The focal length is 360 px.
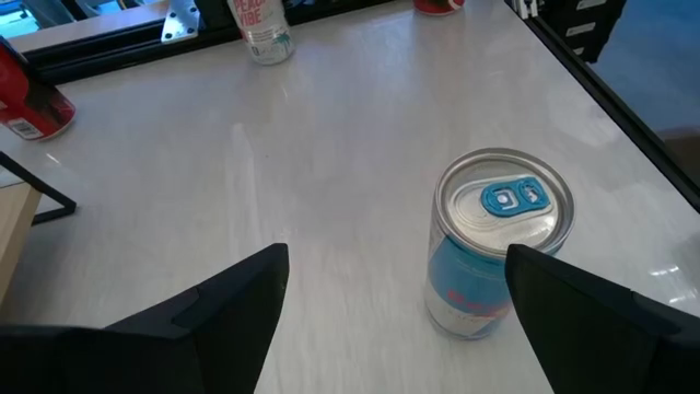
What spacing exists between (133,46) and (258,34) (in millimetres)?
210

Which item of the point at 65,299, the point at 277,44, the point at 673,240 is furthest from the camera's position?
the point at 277,44

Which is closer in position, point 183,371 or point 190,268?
point 183,371

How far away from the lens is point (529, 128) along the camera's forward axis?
1.067 feet

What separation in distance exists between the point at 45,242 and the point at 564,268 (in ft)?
1.363

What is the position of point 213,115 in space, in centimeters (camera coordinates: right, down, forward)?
(-15.5, -9.6, 39.4)

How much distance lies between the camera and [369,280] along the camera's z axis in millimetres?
265

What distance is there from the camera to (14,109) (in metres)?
0.367

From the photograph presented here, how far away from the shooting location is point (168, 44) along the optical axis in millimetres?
462

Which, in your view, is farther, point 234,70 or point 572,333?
point 234,70

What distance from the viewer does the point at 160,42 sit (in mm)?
469

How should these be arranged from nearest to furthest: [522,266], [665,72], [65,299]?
[522,266]
[65,299]
[665,72]

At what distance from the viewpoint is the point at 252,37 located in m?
0.400

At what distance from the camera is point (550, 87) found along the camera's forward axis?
0.351m

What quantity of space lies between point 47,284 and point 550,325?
0.380 meters

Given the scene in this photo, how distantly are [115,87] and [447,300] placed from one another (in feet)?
1.605

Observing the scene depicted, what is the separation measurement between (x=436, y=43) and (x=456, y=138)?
0.500 ft

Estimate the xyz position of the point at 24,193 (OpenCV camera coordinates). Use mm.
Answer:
(-280, -7, 299)

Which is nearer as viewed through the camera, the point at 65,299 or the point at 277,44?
the point at 65,299

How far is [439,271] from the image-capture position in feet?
0.539

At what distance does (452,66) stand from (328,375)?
0.330 m

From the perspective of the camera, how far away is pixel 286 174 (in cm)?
33.3

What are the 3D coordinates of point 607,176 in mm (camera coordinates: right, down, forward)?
(209, -20, 287)
